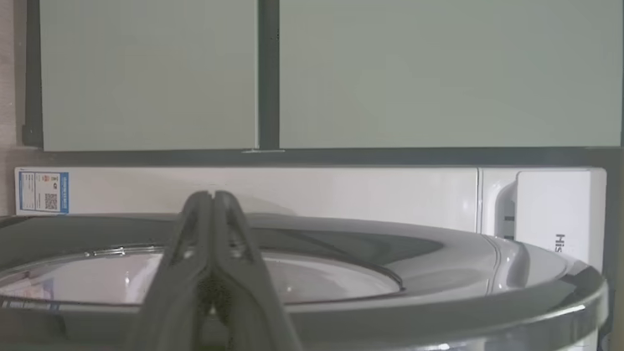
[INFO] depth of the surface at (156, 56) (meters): 0.58
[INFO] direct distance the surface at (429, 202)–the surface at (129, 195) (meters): 0.41
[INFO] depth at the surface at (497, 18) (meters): 0.49
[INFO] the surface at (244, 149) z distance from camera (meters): 0.57
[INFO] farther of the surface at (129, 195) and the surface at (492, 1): surface at (129, 195)
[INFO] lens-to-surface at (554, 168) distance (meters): 0.50
